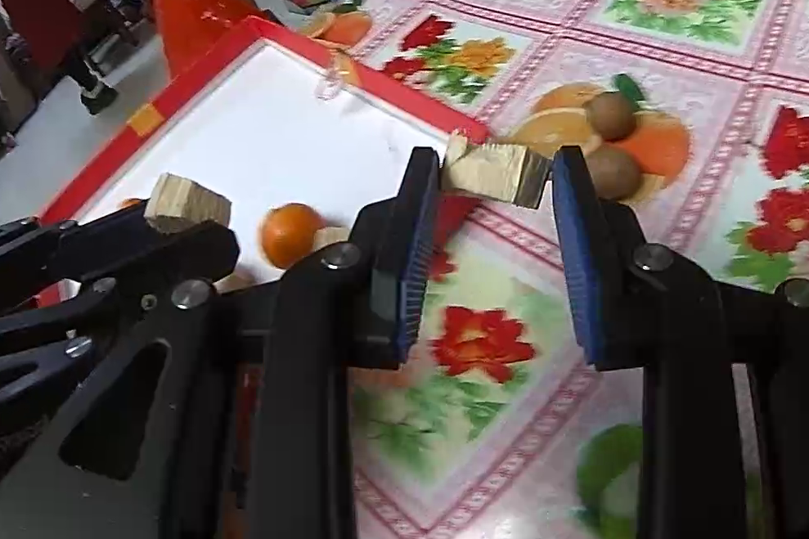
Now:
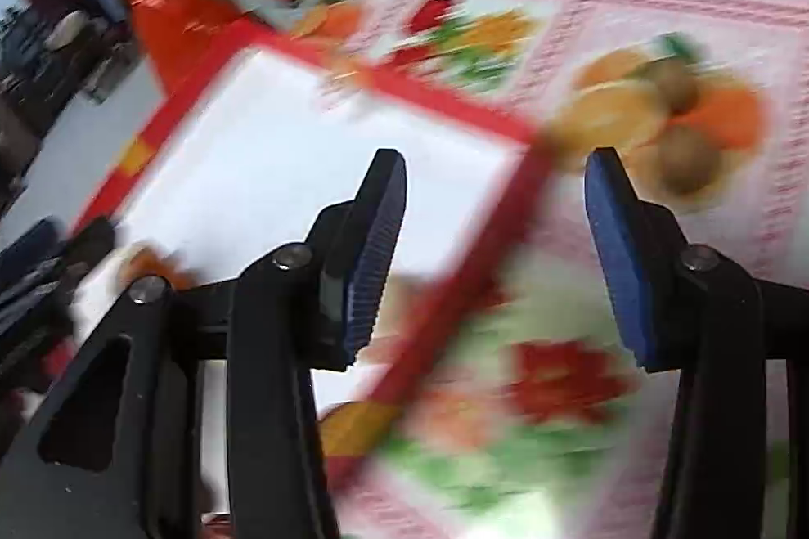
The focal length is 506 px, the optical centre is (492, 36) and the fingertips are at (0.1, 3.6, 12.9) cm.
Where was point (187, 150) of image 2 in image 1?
[194, 122]
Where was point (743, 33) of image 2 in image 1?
[685, 81]
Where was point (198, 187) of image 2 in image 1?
[199, 156]
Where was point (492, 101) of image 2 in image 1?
[463, 112]
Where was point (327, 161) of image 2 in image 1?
[318, 146]
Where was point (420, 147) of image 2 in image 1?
[391, 141]
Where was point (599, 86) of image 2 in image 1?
[552, 110]
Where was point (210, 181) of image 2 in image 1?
[211, 152]
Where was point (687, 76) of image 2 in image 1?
[628, 111]
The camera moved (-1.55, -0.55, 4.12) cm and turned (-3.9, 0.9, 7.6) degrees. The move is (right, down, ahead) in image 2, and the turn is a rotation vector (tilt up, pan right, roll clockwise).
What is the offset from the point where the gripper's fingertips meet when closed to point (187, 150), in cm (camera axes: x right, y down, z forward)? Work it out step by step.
Match in image 1: (194, 122)
Lens distortion: large, but it mostly cancels out here
Without the rotation = (194, 122) rotated by (3.9, -0.9, -7.6) degrees = (199, 127)
Parallax in y = 127 - 150 = -23 px
Pixels from centre = 127 - 36 = 91 px
Depth = (focal length * move down - pixels from centre * move ahead) / parallax = (506 * (-0.55) - 91 * 4.12) / (-23) = (-278.3 - 374.92) / (-23) = -653.22 / (-23) = 28.4 cm
Right of the camera: about -20.1 cm
Down from the camera: about 7.5 cm
Offset = (right, down, depth) - fingertips = (-20.1, 7.5, 28.4) - (0.1, 3.6, 12.9) = (-20.2, 3.9, 15.5) cm
Between the fingers? no
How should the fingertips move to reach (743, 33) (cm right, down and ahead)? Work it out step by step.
Match in image 1: (685, 81)
Lens distortion: too large to triangulate
Depth by eye: about 20.0 cm
Right of the camera: about 10.9 cm
Down from the camera: about -0.2 cm
Offset = (right, down, depth) - fingertips = (10.9, -0.2, 20.0) - (0.1, 3.6, 12.9) = (10.8, -3.8, 7.1) cm
Between the fingers? no
